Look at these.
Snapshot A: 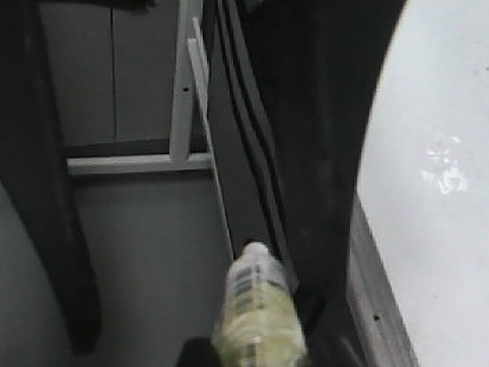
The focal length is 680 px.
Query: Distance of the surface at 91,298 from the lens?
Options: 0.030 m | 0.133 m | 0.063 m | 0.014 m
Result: 0.133 m
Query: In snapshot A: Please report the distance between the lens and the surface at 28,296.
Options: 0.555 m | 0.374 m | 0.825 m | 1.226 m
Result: 1.226 m
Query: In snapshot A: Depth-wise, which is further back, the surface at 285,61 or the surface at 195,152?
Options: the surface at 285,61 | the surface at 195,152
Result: the surface at 195,152
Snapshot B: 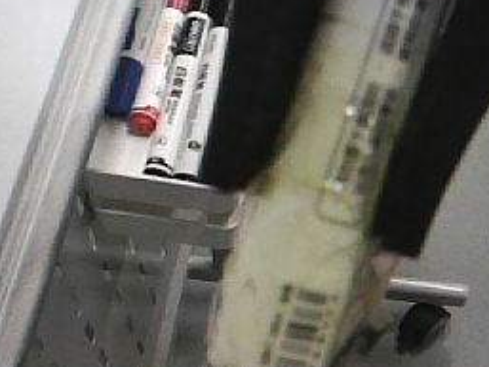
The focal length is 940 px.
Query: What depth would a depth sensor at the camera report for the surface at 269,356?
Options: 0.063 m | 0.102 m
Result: 0.102 m
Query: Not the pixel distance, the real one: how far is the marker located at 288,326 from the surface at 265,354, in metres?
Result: 0.004 m
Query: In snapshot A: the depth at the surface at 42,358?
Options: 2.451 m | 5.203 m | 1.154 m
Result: 1.154 m
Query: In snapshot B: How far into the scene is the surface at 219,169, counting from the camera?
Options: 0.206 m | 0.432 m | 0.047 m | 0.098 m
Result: 0.098 m
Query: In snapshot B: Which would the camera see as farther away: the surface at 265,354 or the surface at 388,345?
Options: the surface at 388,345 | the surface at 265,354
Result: the surface at 388,345
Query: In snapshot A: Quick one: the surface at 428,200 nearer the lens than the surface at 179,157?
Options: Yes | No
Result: Yes
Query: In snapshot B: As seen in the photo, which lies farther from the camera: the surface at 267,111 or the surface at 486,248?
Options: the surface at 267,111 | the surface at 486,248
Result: the surface at 486,248
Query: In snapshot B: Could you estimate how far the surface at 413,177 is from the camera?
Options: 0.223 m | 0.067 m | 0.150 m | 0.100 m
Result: 0.100 m
